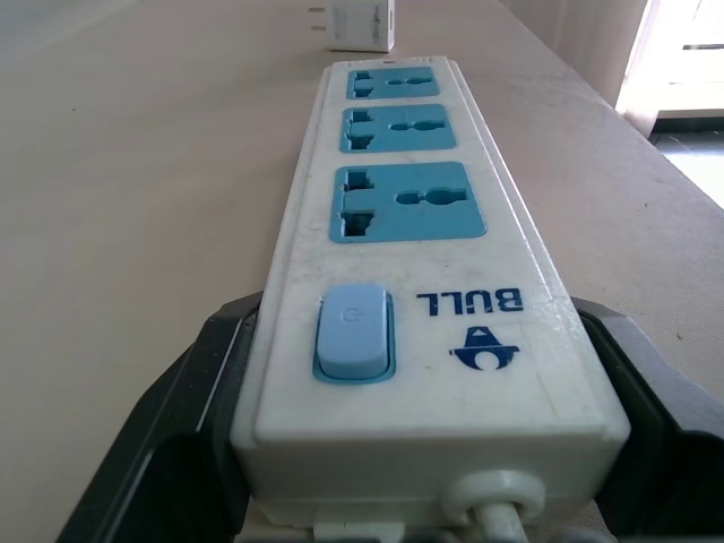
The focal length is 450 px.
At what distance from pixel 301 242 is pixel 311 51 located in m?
0.27

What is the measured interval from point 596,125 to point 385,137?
13.1cm

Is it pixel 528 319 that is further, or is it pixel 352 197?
pixel 352 197

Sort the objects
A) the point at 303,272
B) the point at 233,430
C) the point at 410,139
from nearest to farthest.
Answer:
the point at 233,430
the point at 303,272
the point at 410,139

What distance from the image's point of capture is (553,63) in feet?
0.89

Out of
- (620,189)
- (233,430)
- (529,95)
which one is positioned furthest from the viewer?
(529,95)

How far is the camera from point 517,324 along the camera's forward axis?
73 millimetres

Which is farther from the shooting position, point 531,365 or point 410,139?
point 410,139

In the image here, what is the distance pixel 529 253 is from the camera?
0.09m

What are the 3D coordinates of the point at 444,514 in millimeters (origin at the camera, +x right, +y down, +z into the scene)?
(13, 38, 70)

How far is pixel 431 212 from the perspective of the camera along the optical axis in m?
0.10

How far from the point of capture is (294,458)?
0.06m

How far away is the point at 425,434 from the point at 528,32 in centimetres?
34.5

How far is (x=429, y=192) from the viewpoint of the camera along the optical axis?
10.7cm

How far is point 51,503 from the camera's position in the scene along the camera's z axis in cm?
8.9

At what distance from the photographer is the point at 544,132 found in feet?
0.67

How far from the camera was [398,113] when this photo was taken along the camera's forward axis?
0.14 meters

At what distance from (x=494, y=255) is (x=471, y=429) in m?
0.04

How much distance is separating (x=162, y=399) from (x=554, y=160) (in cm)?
17.6

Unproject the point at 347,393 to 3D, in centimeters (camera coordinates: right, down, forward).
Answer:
(-0.2, 1.7, 6.5)

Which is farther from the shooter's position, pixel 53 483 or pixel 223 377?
pixel 53 483

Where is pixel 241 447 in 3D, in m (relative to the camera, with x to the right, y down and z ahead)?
(-0.017, 0.024, 0.062)

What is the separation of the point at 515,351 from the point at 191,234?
4.82 inches
